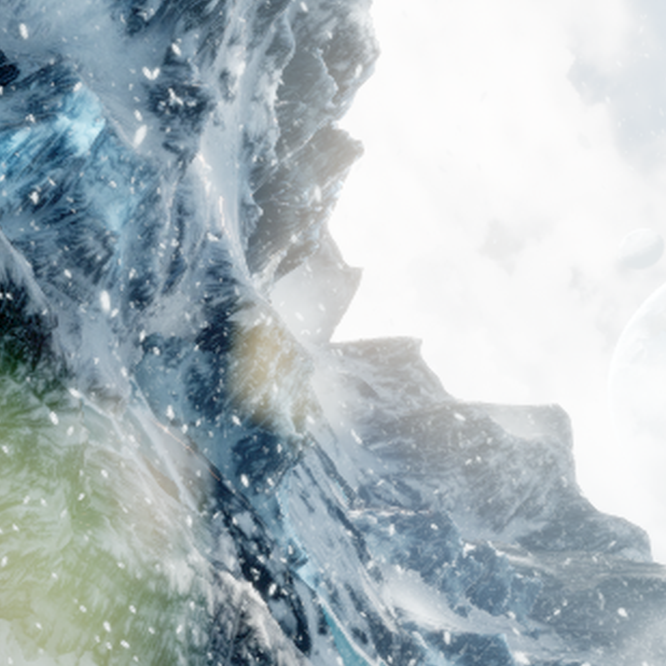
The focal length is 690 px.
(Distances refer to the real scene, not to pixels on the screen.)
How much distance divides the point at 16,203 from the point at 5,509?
1042 centimetres

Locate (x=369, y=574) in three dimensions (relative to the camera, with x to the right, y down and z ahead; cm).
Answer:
(234, 1671, 4667)

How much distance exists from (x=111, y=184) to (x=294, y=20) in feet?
87.7

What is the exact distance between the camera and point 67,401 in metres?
11.0

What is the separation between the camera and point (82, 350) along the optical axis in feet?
57.6

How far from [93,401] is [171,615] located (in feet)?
24.0

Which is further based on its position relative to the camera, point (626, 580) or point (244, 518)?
point (626, 580)

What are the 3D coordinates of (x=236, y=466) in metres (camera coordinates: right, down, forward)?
(-3.80, 5.18, 25.78)

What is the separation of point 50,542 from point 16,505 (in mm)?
836

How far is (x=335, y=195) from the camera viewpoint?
47723 millimetres

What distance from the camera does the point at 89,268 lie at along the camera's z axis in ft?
57.6

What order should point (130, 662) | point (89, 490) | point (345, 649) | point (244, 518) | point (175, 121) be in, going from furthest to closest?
point (345, 649), point (175, 121), point (244, 518), point (89, 490), point (130, 662)

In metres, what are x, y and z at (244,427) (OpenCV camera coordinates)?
(-3.60, 3.83, 26.87)

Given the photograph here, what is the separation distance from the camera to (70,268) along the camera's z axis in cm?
1718

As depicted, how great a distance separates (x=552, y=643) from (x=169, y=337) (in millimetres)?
53859

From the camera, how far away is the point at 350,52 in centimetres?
4406

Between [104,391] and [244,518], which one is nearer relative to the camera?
[104,391]

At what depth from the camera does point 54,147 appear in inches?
689

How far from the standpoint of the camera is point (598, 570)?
72.6 m

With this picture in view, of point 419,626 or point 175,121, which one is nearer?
point 175,121

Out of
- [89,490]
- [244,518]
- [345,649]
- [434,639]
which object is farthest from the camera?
[434,639]

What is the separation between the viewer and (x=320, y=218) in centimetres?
4785

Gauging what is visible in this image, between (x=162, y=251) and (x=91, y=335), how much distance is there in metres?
4.96
